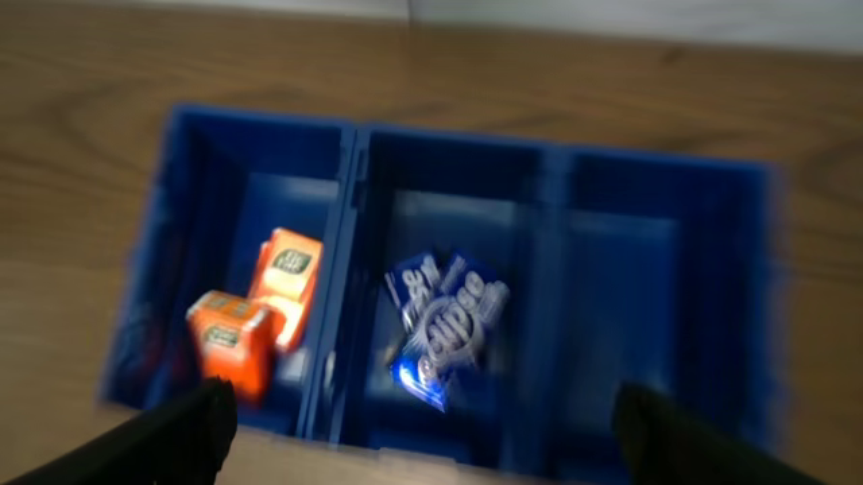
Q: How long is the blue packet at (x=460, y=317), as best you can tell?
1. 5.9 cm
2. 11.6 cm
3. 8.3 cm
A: 3. 8.3 cm
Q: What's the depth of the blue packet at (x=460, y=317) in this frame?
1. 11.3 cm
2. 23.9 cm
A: 2. 23.9 cm
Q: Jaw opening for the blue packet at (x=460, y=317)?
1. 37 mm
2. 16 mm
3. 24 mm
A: 1. 37 mm
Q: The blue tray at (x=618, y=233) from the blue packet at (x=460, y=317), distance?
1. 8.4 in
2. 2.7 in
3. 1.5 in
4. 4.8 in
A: 4. 4.8 in
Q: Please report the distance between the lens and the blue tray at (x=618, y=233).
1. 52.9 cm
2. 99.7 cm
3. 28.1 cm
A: 3. 28.1 cm
